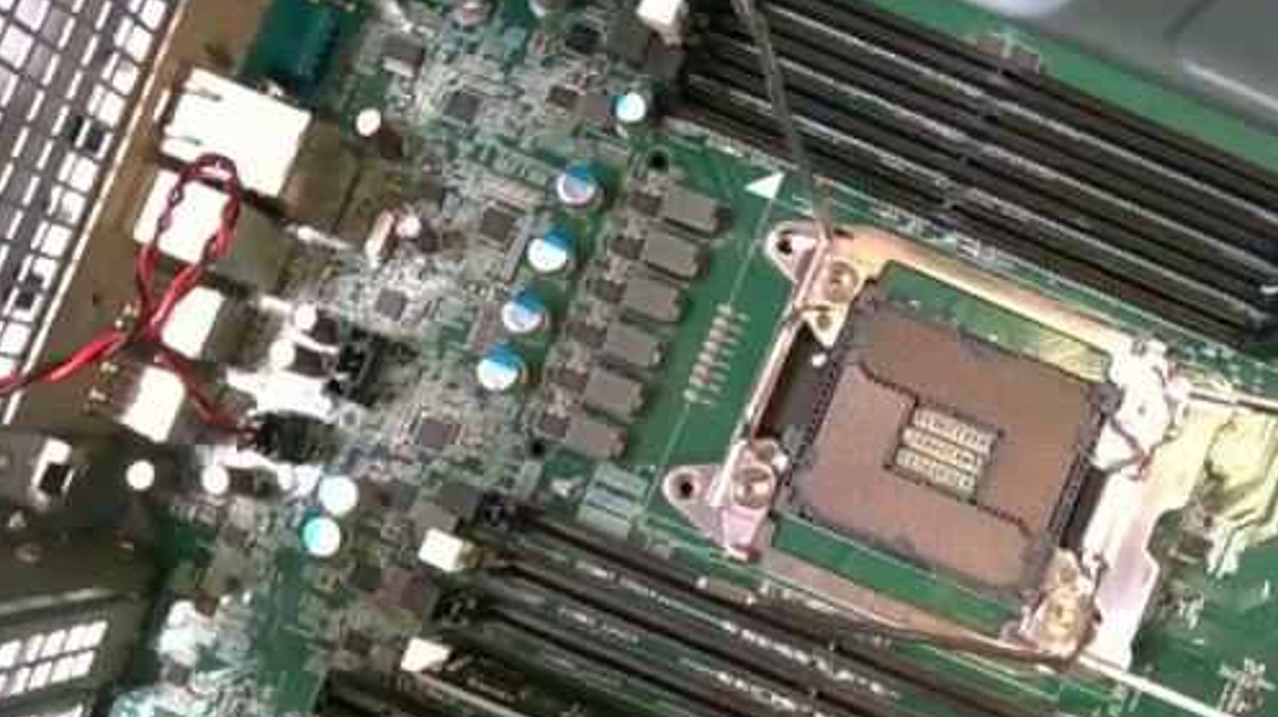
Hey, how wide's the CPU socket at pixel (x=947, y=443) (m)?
Looks like 0.058 m.
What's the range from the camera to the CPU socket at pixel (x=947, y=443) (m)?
0.216 m from the camera.
